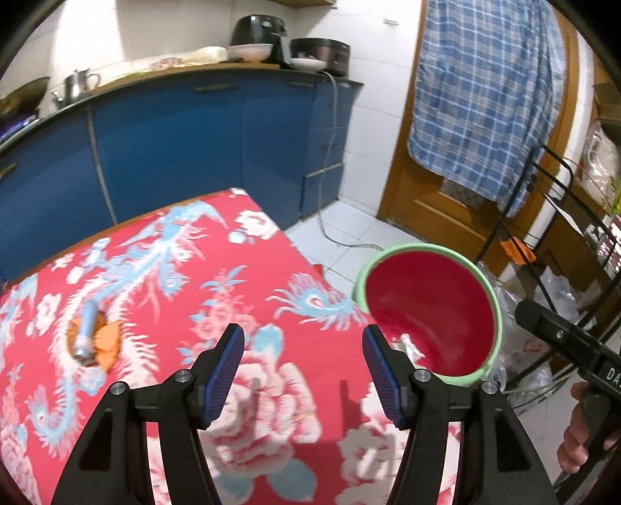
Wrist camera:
1. Is it the point at (271, 170) or the point at (496, 283) that's closer to the camera?
A) the point at (496, 283)
B) the point at (271, 170)
A
2. How far does the point at (250, 181) lie from the point of view of this shot?
A) 845 millimetres
B) 1812 millimetres
A
3. What distance separates the point at (133, 370) from the camera?
A) 84 millimetres
B) 164 millimetres
B
4. Now determine: the point at (342, 68) or the point at (271, 63), which is farther from the camera?
A) the point at (342, 68)
B) the point at (271, 63)
A
5. Please tell me the depth of the point at (346, 441) as seen from the camera.
A) 147 millimetres
B) 102 millimetres
A
6. How far does the point at (346, 441) sit from the point at (250, 181)?
A) 585 millimetres
B) 864 millimetres
B
7. What's the 3D distance the point at (342, 68) to the point at (271, 63)?
A) 398 millimetres
B) 727 millimetres
A
